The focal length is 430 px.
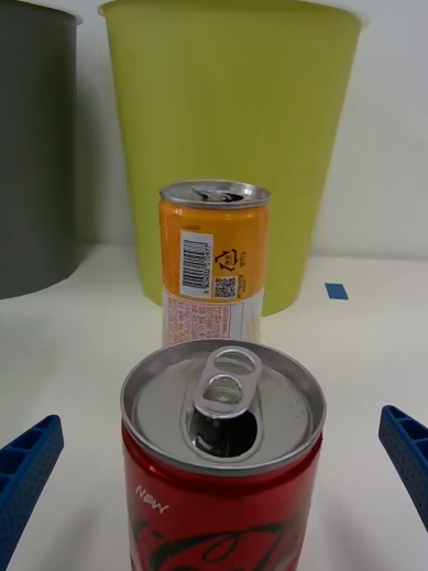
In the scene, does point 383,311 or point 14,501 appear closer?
point 14,501

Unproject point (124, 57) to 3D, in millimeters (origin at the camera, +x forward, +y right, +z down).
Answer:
(304, -62, -158)

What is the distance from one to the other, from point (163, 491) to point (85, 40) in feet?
1.51

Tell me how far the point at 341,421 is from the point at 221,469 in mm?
190

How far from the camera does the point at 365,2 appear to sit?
16.01 inches

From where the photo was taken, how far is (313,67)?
29.0cm

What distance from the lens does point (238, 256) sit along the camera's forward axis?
0.19m

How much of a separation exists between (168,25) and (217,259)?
0.567 ft

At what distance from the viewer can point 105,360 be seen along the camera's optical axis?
308mm

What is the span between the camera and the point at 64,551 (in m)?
0.18

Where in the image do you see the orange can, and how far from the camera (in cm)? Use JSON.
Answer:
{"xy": [212, 264], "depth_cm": 18.8}

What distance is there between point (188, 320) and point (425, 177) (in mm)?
392

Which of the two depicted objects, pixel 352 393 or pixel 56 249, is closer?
pixel 352 393

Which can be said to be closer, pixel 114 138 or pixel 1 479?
pixel 1 479

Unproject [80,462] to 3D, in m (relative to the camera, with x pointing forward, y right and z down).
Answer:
(0.221, -0.069, 0.092)

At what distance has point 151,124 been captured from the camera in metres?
0.31

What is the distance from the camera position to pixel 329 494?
0.682ft

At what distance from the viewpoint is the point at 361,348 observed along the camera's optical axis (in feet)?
1.10
